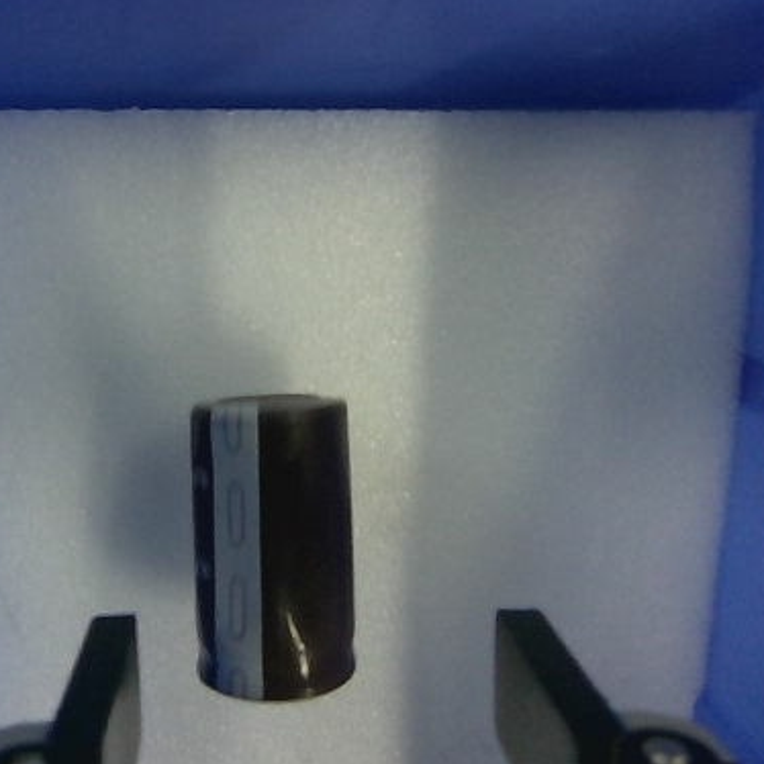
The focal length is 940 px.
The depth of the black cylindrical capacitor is 18 cm.
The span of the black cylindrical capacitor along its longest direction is 6 cm.
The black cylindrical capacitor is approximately 3 cm in width.
